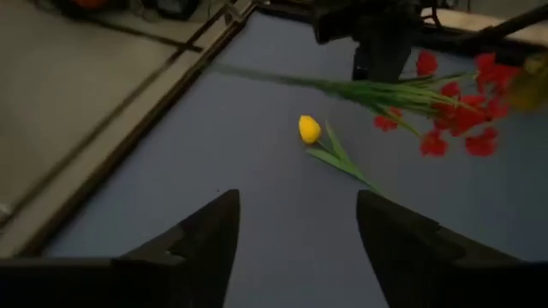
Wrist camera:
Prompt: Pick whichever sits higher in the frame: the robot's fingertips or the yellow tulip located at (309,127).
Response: the yellow tulip located at (309,127)

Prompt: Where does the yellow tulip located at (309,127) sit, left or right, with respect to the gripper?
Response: right

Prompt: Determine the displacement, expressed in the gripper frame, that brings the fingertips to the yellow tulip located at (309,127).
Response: right by 4.5 centimetres / down by 5.7 centimetres / forward by 35.9 centimetres

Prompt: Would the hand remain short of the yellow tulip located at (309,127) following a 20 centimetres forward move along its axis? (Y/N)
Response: Y

